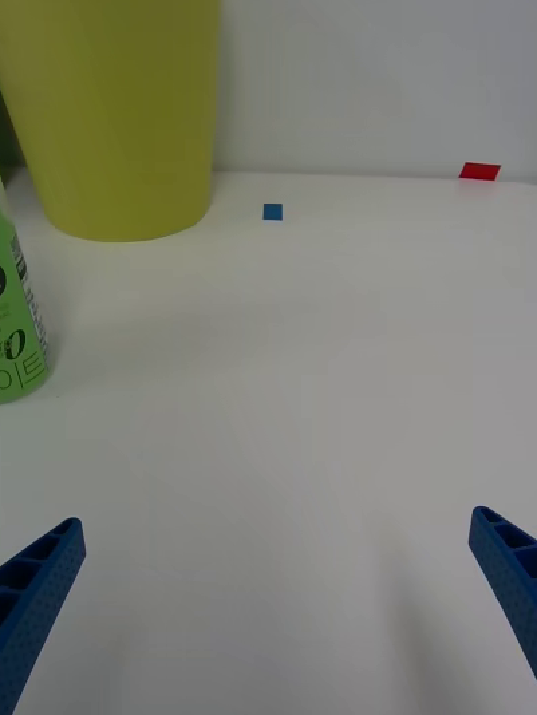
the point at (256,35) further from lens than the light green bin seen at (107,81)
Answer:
yes
